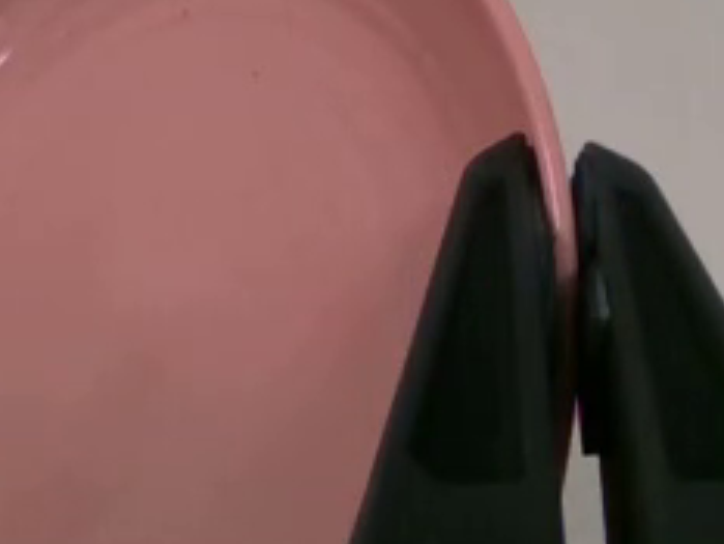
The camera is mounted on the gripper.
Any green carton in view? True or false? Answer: false
